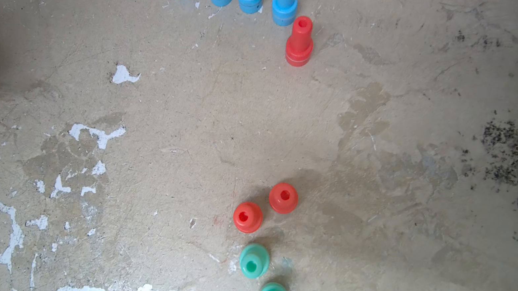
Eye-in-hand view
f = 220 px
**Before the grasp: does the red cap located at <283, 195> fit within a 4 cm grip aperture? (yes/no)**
yes

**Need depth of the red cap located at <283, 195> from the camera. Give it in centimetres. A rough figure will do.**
18

